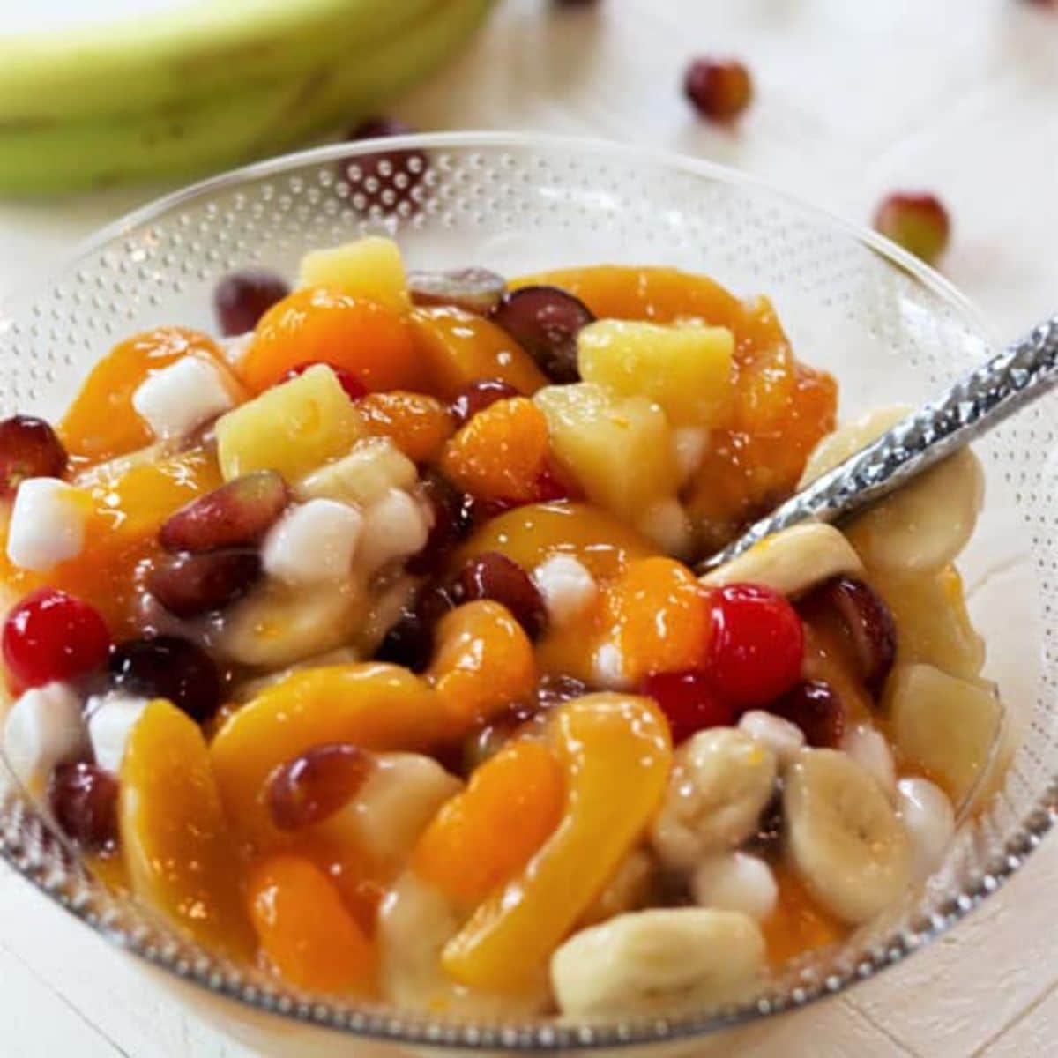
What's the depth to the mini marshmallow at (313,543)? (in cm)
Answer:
41.9 cm.
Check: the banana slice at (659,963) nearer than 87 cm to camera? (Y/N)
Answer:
Y.
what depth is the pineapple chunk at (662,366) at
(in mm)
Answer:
453 mm.
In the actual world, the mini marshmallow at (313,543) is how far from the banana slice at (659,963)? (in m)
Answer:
0.087 m.
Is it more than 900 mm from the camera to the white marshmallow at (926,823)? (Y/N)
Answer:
N.
